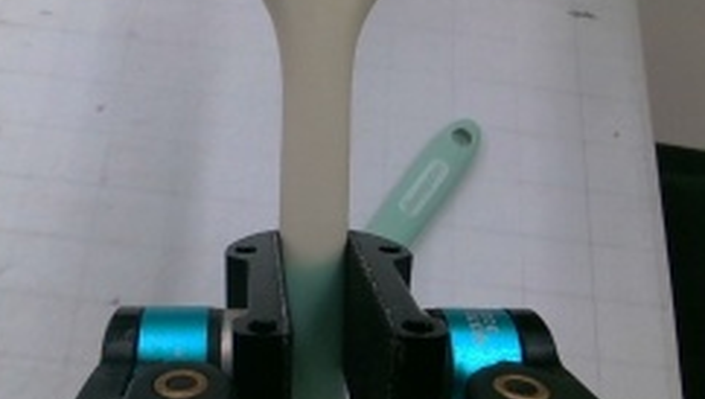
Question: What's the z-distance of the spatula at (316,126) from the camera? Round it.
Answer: 10 cm from the camera.

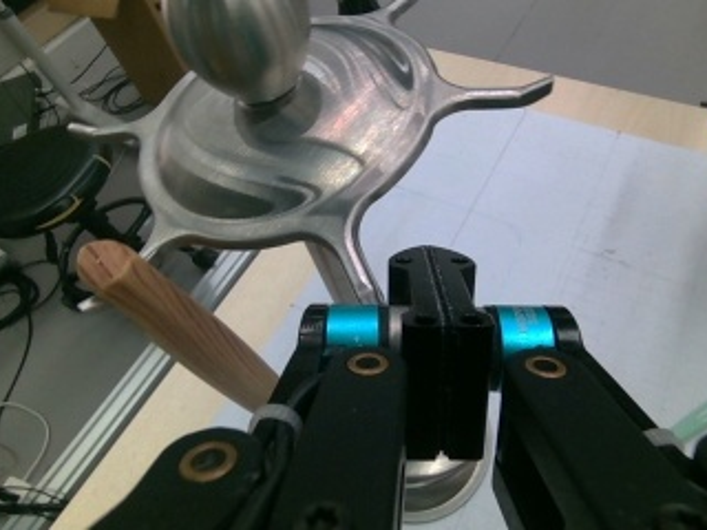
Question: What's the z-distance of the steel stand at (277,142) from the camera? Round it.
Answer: 12 cm from the camera.

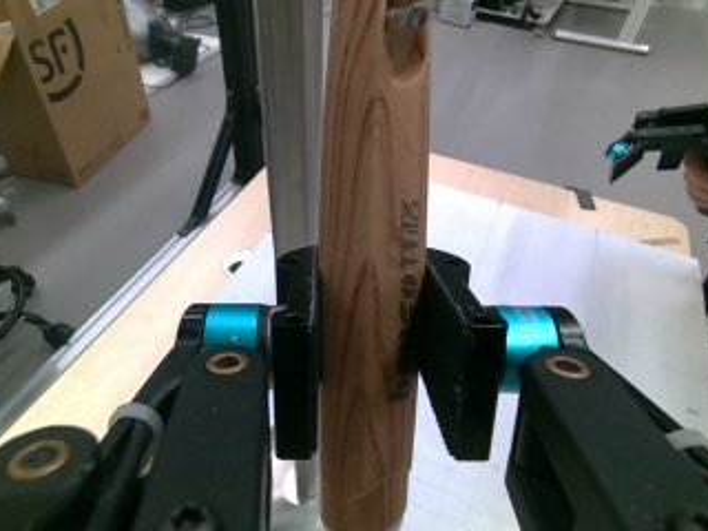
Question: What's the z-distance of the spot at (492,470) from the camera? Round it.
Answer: 42 cm from the camera.

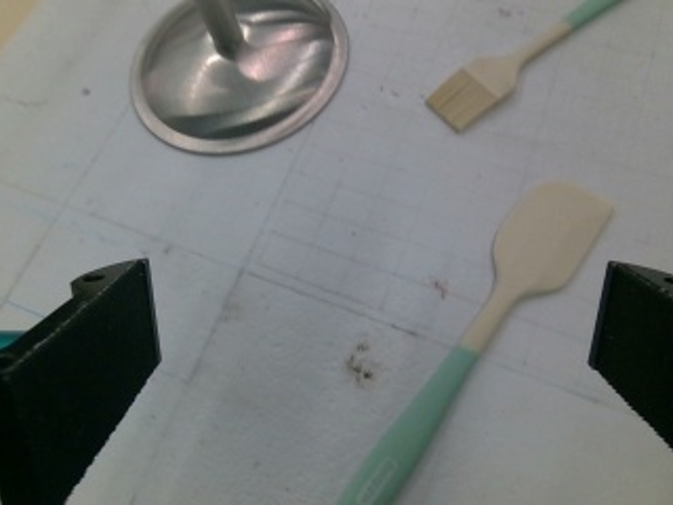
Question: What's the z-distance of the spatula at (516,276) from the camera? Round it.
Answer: 23 cm from the camera.

